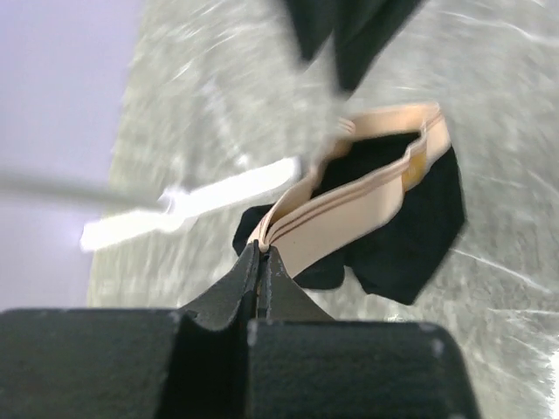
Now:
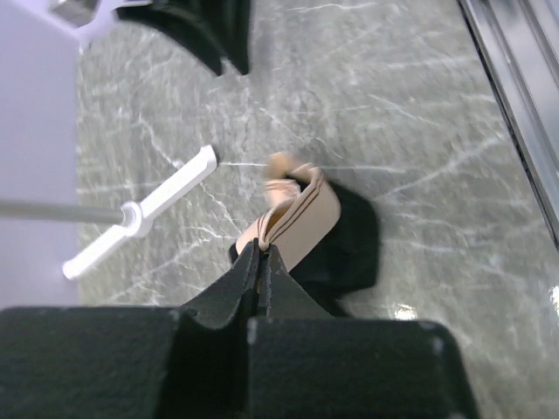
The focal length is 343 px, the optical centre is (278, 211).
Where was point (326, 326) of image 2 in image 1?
on the gripper
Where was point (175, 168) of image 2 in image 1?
[242, 166]
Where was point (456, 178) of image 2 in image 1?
out of view
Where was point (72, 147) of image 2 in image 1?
[119, 93]
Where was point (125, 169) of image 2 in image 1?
[178, 139]
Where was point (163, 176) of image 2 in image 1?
[225, 168]
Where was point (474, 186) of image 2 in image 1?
out of view
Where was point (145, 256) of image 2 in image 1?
[179, 253]
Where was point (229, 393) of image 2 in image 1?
on the gripper
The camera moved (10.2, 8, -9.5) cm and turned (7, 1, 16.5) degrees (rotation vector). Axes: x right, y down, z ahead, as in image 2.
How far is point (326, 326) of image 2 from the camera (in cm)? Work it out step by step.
Same point in image 1: it moves with the camera, so can't triangulate
Estimated depth ≈ 3.4 cm
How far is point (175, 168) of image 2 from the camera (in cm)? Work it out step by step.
Same point in image 1: (242, 166)
Lens distortion: small
Corrected for the turn = (242, 166) rotated by (-7, -1, -16.5) degrees = (231, 220)
Parallax in x = 231 − 175 = 56 px
Pixels from centre = 231 − 278 = -47 px
Depth = (focal length × move right − pixels from centre × move ahead) ÷ parallax = (343 × 10.2 − (-47) × (-9.5)) ÷ 56 = (3498.6 − 446.5) ÷ 56 = 3052.1 ÷ 56 = 54.5 cm
